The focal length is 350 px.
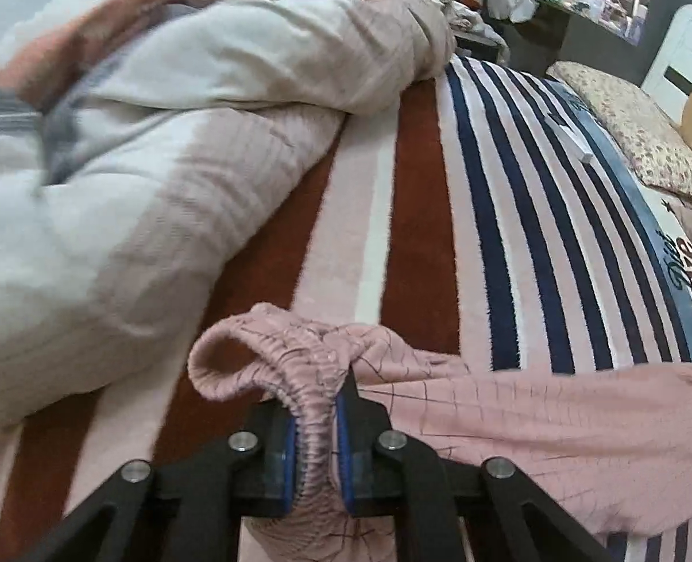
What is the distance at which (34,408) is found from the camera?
0.18 metres

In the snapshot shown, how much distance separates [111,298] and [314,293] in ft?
0.59

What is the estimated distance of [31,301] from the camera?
132mm

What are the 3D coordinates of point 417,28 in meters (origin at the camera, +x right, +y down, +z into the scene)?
(0.117, -0.380, 0.426)

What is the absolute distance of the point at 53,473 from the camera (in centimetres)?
17.2

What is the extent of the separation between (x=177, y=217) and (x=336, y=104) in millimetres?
274

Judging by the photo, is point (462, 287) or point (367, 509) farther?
point (462, 287)

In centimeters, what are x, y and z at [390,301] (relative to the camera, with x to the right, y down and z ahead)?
(4.1, 1.9, 32.2)

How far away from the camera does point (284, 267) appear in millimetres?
327

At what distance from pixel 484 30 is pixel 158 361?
1.87 m

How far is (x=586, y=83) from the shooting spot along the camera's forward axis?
770mm

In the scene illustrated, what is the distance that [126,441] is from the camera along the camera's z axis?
0.21m

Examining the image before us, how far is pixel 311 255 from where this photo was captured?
0.34 metres

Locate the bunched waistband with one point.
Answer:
(284, 371)

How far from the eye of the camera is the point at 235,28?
273 millimetres

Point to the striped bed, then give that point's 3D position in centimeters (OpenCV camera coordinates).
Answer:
[491,182], at (21.2, -14.1, 46.6)

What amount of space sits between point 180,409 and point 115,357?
6.5 centimetres

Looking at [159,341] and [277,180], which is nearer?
[159,341]

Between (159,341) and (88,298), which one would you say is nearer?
(88,298)
